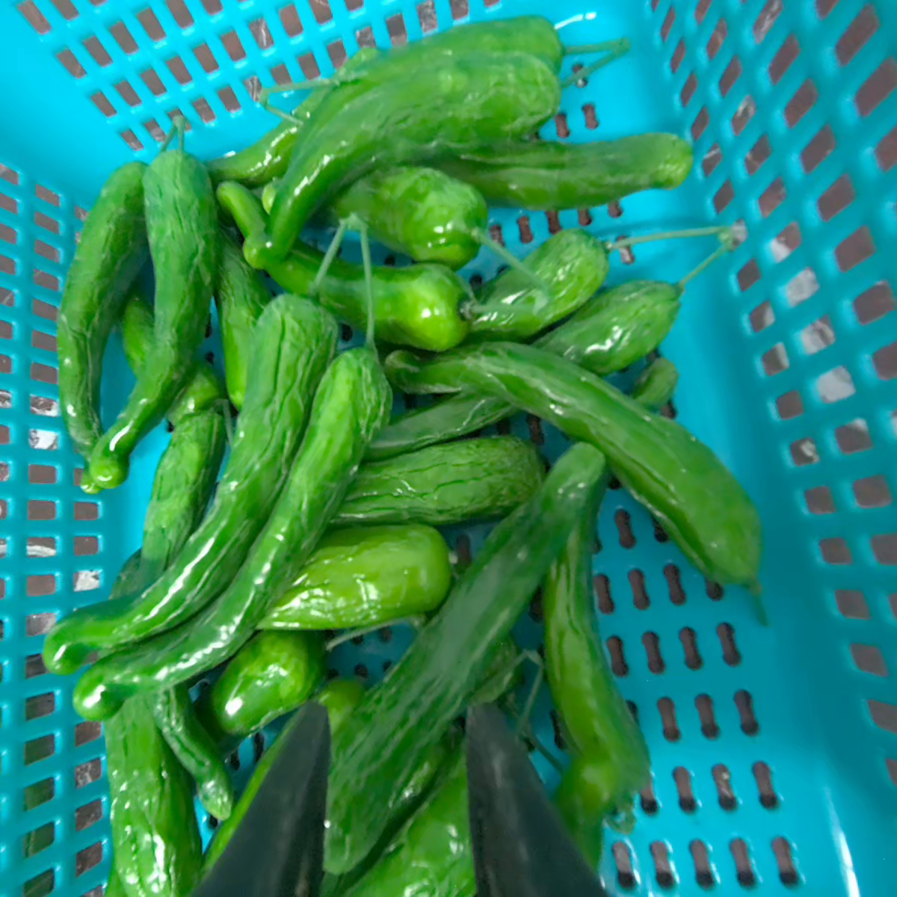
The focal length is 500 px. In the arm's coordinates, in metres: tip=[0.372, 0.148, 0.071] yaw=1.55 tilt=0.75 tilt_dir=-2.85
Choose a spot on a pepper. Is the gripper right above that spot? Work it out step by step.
Pepper: at (668, 469)
Where the gripper would land: (423, 702)
Gap right in the picture ≈ 0.058 m
Gap up in the picture ≈ 0.050 m
Picture right, in the arm's axes = (cos(yaw), sin(yaw)) = (cos(1.55), sin(1.55)) = (0.021, 1.000)
Picture up, in the arm's axes = (-sin(yaw), cos(yaw)) = (-1.000, 0.021)
Move = gap right * picture right + gap up * picture up = 0.058 * (0.021, 1.000) + 0.050 * (-1.000, 0.021) = (-0.049, 0.059) m
Goal = tip + move = (0.372, 0.148) + (-0.049, 0.059) = (0.323, 0.207) m
Distance to move = sqrt((-0.049)^2 + 0.059^2) = 0.077 m
Lined up (within 0.02 m)? 0.077 >= 0.02, so no
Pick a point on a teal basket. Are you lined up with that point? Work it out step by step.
Teal basket: at (887, 742)
Where the gripper would land: (423, 702)
Gap right in the picture ≈ 0.098 m
Gap up in the picture ≈ -0.005 m
Picture right, in the arm's axes = (cos(yaw), sin(yaw)) = (cos(1.55), sin(1.55)) = (0.021, 1.000)
Picture up, in the arm's axes = (-sin(yaw), cos(yaw)) = (-1.000, 0.021)
Move = gap right * picture right + gap up * picture up = 0.098 * (0.021, 1.000) + (-0.005) * (-1.000, 0.021) = (0.007, 0.098) m
Goal = tip + move = (0.372, 0.148) + (0.007, 0.098) = (0.379, 0.246) m
Distance to move = sqrt(0.007^2 + 0.098^2) = 0.098 m
Lined up (within 0.02 m)? 0.098 >= 0.02, so no
